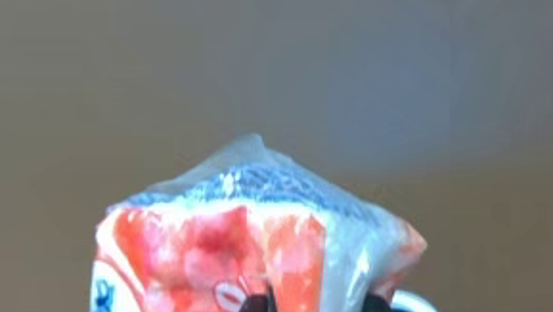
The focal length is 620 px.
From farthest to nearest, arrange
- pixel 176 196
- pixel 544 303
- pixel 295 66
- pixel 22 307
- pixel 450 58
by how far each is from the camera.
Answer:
pixel 22 307 → pixel 544 303 → pixel 295 66 → pixel 450 58 → pixel 176 196

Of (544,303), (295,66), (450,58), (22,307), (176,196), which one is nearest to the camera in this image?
(176,196)

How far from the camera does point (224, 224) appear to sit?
10.3 cm

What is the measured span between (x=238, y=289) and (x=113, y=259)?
0.027 meters

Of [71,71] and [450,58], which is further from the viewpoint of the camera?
[71,71]

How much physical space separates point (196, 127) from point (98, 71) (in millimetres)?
56

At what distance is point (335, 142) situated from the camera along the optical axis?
29.4 centimetres

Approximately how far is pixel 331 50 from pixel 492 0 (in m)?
0.072

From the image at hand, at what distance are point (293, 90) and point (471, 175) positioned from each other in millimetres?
91

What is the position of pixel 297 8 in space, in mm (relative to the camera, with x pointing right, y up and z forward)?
(10, 65, 267)

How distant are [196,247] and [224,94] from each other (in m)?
0.198

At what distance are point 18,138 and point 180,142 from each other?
3.85 inches

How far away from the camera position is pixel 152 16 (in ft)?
0.952

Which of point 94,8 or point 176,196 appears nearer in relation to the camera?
point 176,196

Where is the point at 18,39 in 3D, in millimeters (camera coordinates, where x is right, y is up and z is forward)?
(-130, 60, 319)

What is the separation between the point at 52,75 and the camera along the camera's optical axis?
1.060ft

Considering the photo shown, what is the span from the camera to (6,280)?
41.1 cm

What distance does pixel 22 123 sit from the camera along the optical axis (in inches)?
13.58

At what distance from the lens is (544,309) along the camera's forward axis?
30.4 cm

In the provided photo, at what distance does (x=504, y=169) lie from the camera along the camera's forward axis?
27.5 cm

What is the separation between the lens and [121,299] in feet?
0.386

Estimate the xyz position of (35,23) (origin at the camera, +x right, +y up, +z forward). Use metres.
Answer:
(-0.119, 0.066, 0.311)

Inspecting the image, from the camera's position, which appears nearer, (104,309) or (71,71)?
(104,309)
